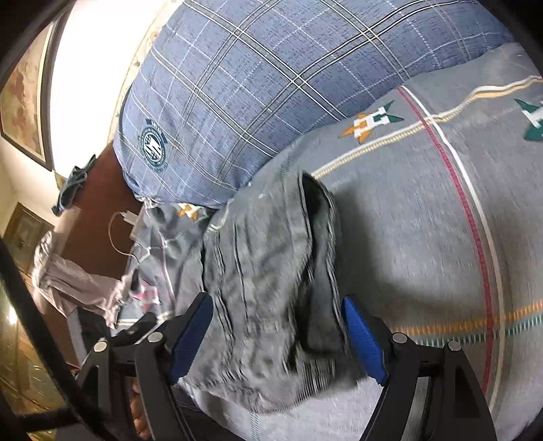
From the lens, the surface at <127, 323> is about 44.0 centimeters away.
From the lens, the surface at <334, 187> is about 22.7 centimeters away.
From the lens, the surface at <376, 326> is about 8.2 centimeters away.
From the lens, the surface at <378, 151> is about 19.6 centimeters away.
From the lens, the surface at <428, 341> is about 9.9 centimeters away.
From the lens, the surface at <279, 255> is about 16.9 centimeters away.
